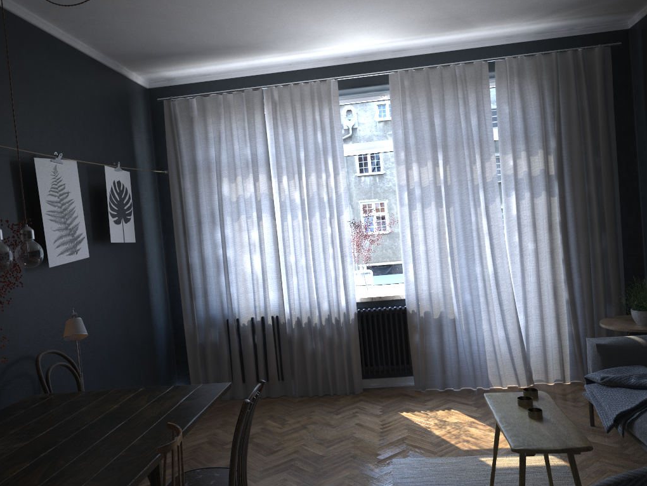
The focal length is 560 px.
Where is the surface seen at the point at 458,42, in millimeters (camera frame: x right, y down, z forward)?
(1174, -1746, 4929)

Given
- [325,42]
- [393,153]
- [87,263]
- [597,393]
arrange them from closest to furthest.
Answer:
[597,393]
[87,263]
[325,42]
[393,153]

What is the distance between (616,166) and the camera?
15.4ft

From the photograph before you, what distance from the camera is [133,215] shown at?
4.78 m

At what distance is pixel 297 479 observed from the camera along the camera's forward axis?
3363 millimetres

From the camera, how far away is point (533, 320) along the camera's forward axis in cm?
481

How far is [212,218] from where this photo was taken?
510cm

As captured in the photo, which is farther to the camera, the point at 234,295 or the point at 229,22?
the point at 234,295

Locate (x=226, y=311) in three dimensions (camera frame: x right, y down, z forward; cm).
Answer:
(-89, 63, 515)

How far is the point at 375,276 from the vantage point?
17.5ft

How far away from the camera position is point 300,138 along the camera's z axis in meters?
4.99

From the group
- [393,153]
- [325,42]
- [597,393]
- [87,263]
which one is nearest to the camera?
[597,393]

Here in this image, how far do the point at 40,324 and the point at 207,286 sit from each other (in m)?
1.87

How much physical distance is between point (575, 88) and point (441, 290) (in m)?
1.99

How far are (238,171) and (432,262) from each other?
6.26 ft

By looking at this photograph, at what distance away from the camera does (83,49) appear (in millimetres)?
4172

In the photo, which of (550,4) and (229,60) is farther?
(229,60)

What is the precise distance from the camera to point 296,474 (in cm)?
343

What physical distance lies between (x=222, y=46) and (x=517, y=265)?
120 inches

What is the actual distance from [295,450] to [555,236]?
2749mm

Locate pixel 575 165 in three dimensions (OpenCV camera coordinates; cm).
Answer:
(210, -65, 470)

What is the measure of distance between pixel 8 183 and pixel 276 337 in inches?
103

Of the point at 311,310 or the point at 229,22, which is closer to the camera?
the point at 229,22
